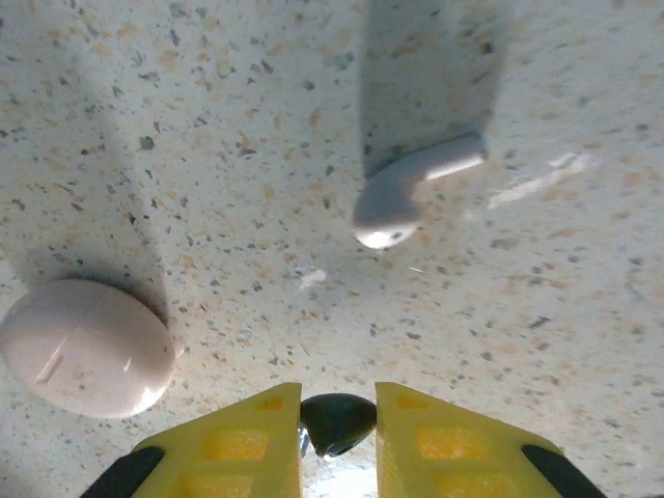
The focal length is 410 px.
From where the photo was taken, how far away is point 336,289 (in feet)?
0.37

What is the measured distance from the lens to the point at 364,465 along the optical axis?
6.21 inches

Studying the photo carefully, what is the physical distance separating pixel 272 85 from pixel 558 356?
0.344 ft

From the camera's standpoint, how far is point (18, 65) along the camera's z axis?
8.9 centimetres

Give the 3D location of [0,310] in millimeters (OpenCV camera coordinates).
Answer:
(-112, 19, 135)

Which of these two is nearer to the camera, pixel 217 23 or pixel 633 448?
pixel 217 23

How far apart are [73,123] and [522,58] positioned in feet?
0.33

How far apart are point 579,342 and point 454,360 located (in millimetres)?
34

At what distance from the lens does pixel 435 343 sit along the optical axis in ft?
0.39

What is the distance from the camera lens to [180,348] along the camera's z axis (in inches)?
5.28

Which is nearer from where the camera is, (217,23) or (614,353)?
(217,23)

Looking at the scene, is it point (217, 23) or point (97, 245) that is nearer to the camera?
point (217, 23)

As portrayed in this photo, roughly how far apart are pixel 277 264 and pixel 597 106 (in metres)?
0.08

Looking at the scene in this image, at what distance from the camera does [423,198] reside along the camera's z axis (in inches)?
3.71

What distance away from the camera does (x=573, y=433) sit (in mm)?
132

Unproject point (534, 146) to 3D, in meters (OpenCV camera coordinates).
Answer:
(0.042, -0.022, 0.085)

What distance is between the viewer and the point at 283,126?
0.293ft

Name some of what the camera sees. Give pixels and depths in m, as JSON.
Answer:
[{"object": "pink case", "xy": [85, 348], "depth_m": 0.109}, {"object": "grainy table", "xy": [208, 135], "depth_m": 0.093}, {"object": "shiny black bud", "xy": [337, 423], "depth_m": 0.085}, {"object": "white bud", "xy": [388, 203], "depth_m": 0.086}]
